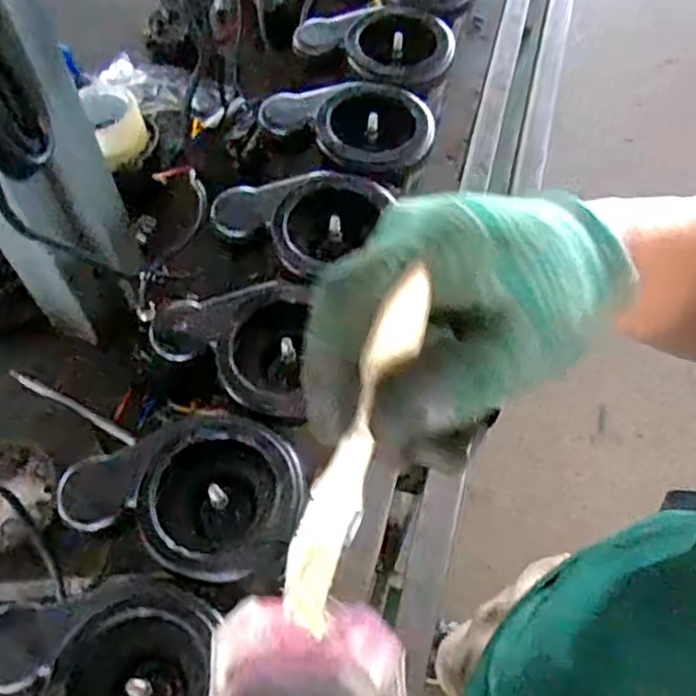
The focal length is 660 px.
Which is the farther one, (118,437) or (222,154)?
(222,154)

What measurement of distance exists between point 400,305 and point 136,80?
0.760 metres

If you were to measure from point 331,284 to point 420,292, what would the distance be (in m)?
0.028

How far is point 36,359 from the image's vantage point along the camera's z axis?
2.188 feet

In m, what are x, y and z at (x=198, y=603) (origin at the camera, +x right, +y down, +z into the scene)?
(-0.097, 0.166, 0.427)

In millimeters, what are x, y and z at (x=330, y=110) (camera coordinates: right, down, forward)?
(-16, -226, 626)

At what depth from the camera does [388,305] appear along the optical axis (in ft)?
0.678

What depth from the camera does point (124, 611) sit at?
41.9 cm

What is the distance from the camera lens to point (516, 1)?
976 millimetres

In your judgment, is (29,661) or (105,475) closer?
(29,661)

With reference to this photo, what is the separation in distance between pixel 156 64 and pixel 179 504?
2.090 ft

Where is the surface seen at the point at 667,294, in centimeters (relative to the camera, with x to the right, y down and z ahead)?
(15.2, -2.6, 31.2)

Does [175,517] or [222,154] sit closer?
[175,517]

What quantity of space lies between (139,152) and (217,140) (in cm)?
9.1

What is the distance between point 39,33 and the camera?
0.454 metres

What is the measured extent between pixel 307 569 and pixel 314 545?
11mm

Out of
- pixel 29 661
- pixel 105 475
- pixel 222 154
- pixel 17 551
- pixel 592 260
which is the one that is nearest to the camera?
pixel 592 260

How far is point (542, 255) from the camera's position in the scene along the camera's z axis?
0.730 feet

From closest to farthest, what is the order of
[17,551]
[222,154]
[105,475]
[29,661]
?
[29,661] < [105,475] < [17,551] < [222,154]

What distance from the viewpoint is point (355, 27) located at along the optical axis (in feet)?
2.329

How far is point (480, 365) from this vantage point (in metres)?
0.221

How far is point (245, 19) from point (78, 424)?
61.3 cm

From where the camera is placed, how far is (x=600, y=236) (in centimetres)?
24.3
